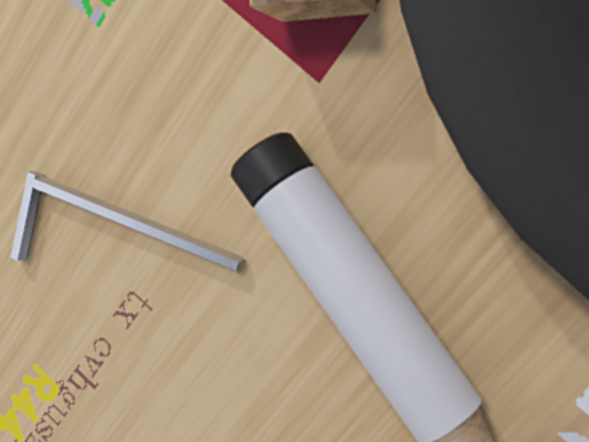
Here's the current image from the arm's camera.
[INFO] range to the hex key seen at <114, 215> (centimeters): 19.2
[INFO] the surface at <235, 243> vs the marker seen at <365, 302> depth delta (centimeters): 3.0
[INFO] the surface at <378, 156> camera depth (centimeters): 16.8
[INFO] viewer distance to the surface at <202, 271> (centimeters): 18.9
[INFO] depth at the surface at <400, 78> (centimeters): 16.4
[INFO] the surface at <202, 271> distance from the surface at <378, 156> (centimeters): 5.7
